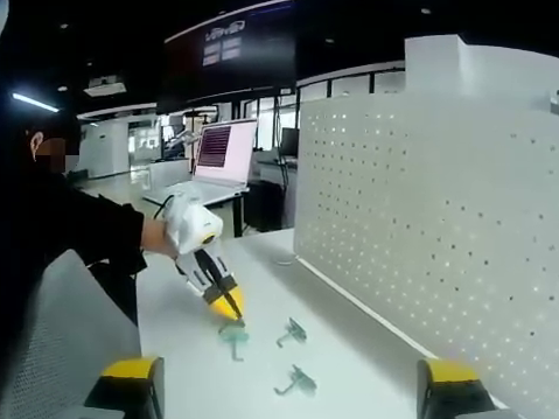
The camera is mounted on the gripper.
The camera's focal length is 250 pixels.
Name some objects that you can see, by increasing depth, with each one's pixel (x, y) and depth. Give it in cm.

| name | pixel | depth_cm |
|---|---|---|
| green plastic hook | [299, 379] | 28.9 |
| green plastic hook | [231, 334] | 36.1 |
| green plastic hook | [294, 330] | 37.3 |
| laptop | [221, 173] | 84.9 |
| black computer monitor | [290, 137] | 264.4 |

